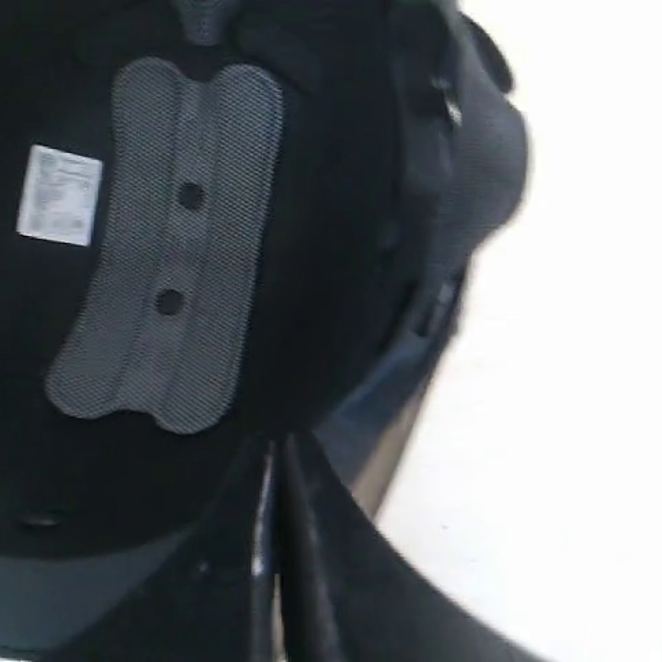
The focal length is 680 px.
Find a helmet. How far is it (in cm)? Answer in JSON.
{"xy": [174, 277], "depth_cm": 29.9}
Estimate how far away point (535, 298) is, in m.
0.311
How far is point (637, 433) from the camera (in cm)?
29.0
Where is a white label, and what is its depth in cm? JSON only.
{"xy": [59, 196], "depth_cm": 30.4}
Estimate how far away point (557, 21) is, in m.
0.350
